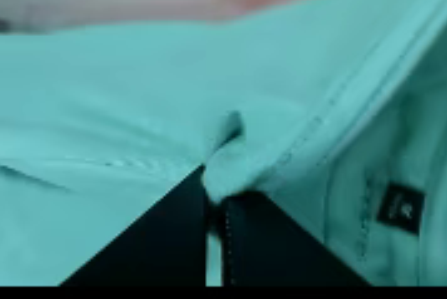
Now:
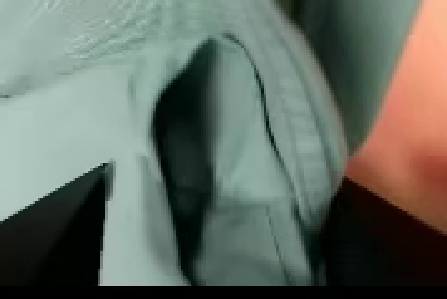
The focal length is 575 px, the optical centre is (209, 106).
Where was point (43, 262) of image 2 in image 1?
on the gripper
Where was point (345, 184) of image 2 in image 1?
on the gripper
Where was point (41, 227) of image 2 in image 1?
on the gripper
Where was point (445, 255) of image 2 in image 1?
on the gripper
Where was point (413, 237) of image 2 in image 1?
on the gripper
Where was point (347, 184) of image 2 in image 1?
on the gripper
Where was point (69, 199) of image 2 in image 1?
on the gripper
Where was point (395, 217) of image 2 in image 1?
on the gripper
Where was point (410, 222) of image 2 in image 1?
on the gripper
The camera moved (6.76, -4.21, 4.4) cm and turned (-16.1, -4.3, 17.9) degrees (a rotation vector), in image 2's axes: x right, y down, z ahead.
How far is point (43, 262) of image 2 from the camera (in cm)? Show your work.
Same point in image 1: it moves with the camera, so can't triangulate
Depth by eye ≈ 11.7 cm
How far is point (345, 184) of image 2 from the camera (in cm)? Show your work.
Same point in image 1: it moves with the camera, so can't triangulate
Depth by eye ≈ 14.9 cm
